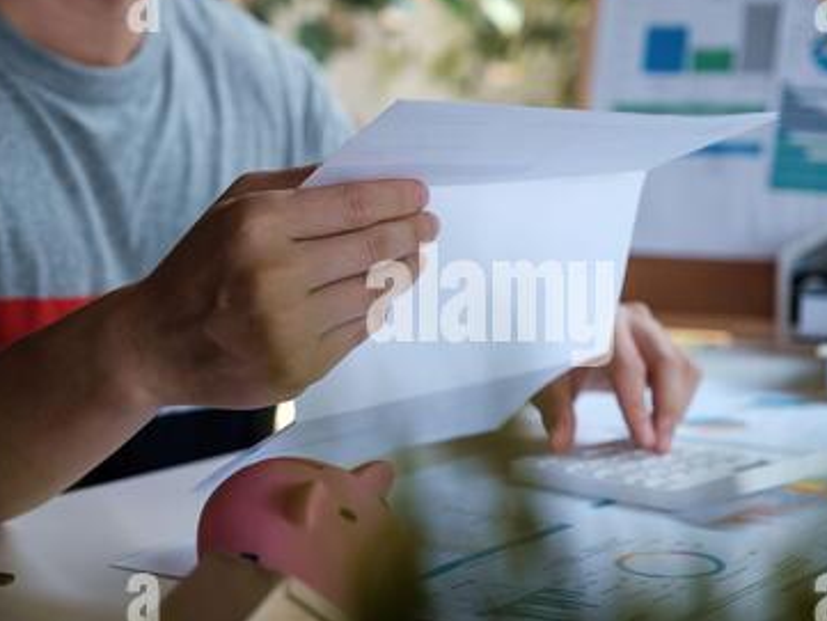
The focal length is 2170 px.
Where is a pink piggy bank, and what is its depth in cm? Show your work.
Pixel: (301, 521)
Edges: (200, 516), (395, 525)
Apparent span = √((395 − 200)² + (525 − 516)²) = 195 px
Physical span ≈ 8.3 cm
Depth = focal length × physical span ÷ apparent span = 2170 × 8.3 ÷ 195 = 92.4 cm
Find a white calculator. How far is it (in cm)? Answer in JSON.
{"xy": [674, 470], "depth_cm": 117.0}
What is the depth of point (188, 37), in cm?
161.3
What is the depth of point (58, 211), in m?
1.45
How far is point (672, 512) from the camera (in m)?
1.11
